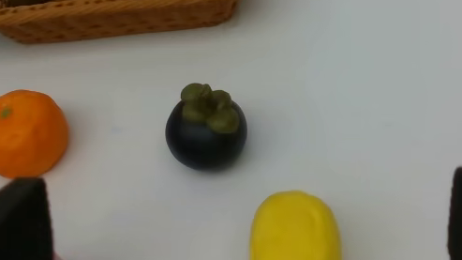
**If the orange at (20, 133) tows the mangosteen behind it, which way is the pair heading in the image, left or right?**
left

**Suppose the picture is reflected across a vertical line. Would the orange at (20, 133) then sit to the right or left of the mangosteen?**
right

